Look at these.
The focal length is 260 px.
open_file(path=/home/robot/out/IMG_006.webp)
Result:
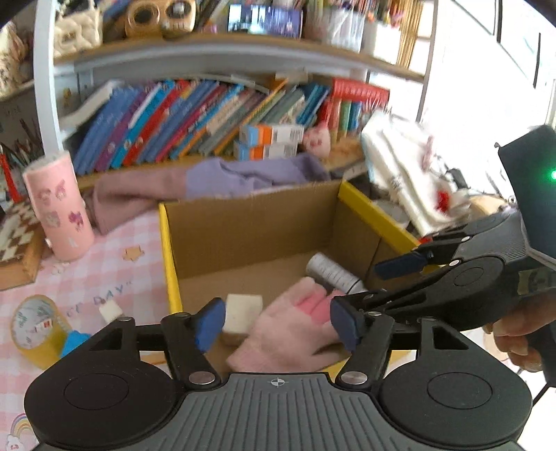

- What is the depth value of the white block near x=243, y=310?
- Around 267 millimetres.
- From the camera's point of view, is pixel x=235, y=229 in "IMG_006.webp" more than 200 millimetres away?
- yes
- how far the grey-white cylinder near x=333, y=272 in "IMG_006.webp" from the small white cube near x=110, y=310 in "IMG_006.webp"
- My estimate is 274 millimetres.
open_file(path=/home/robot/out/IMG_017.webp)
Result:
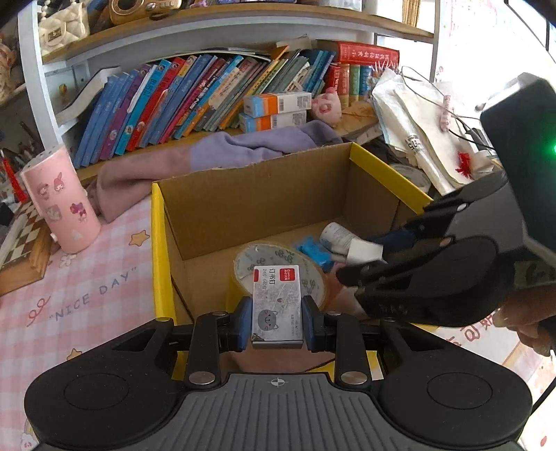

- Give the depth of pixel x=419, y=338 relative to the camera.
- About 78 millimetres from the camera.
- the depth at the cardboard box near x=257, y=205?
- The depth is 299 millimetres.
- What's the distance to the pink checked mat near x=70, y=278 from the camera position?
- I'd say 287 millimetres.
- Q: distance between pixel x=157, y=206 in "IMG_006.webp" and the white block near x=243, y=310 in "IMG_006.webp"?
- I'd say 300 millimetres.
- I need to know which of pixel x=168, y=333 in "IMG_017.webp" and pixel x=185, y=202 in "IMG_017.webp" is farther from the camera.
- Pixel x=185, y=202 in "IMG_017.webp" is further.
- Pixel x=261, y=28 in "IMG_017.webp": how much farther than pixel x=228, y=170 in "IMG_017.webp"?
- 264 millimetres, approximately.
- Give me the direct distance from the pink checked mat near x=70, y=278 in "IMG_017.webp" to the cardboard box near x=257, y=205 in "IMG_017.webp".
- 299 millimetres
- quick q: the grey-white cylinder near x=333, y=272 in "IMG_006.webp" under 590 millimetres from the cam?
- yes
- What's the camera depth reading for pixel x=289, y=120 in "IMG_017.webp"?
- Somewhere near 532 millimetres.
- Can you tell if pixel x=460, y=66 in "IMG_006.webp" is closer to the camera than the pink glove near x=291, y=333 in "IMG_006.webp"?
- no
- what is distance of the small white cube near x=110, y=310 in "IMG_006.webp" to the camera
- Somewhere near 242 millimetres.
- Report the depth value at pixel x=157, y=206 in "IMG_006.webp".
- Approximately 451 millimetres.
